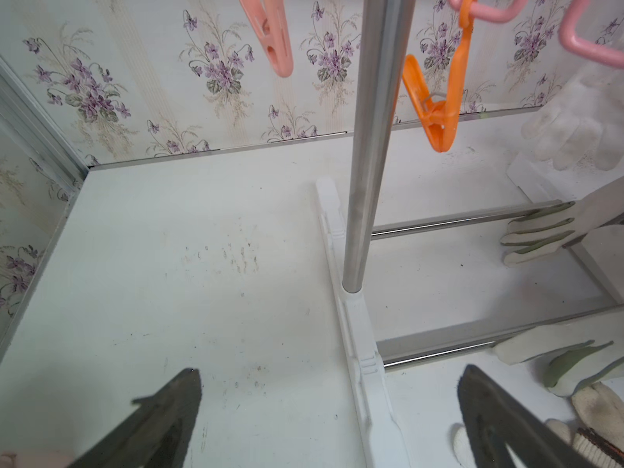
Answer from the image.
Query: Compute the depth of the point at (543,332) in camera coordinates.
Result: About 239 millimetres
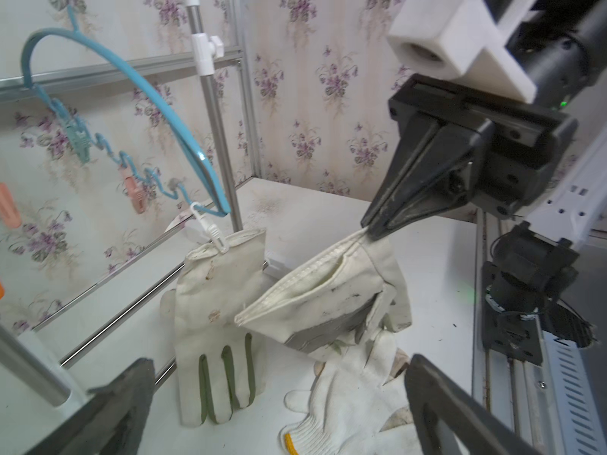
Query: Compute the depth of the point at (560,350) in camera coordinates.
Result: About 426 millimetres
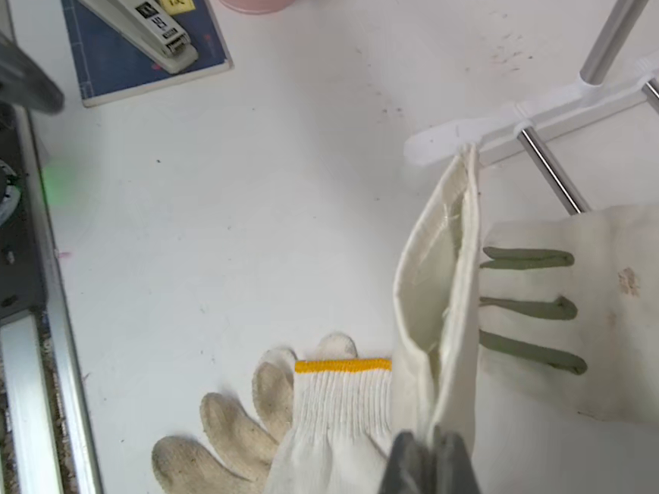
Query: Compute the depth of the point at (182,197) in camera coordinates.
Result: About 456 millimetres
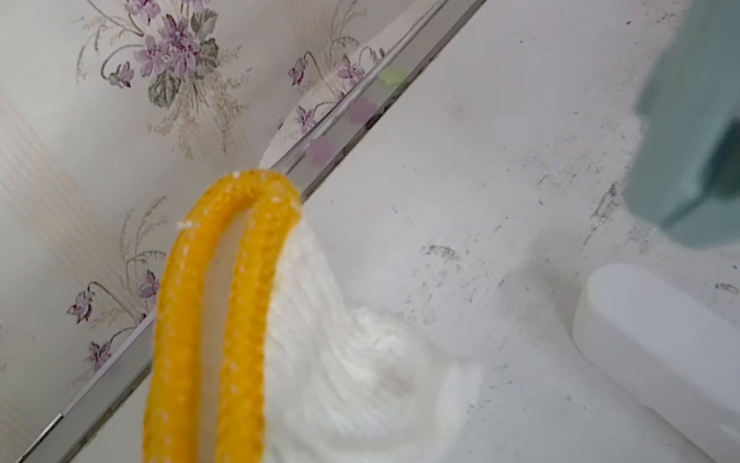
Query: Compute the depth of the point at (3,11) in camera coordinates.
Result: About 249 millimetres
